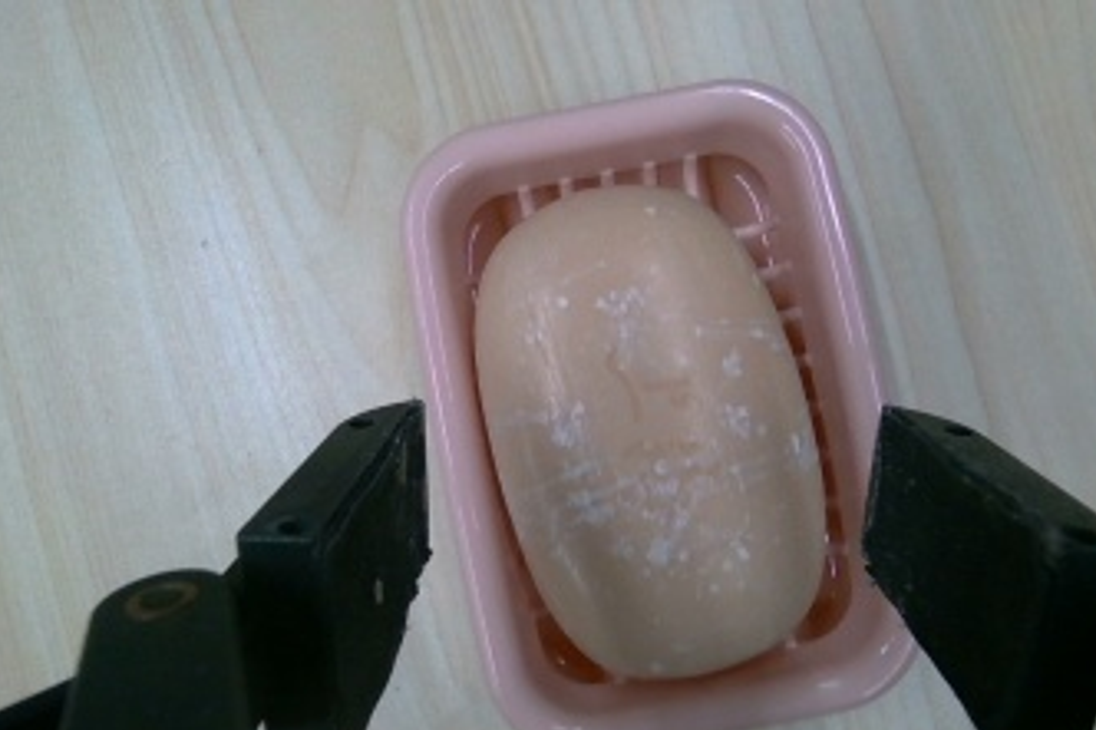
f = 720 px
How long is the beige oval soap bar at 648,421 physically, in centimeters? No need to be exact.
9
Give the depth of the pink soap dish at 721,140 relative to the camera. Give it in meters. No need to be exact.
0.14
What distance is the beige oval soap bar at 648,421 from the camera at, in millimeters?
125
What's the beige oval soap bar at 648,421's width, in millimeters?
56
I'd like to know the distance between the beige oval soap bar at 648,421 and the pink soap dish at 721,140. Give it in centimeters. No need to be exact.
6
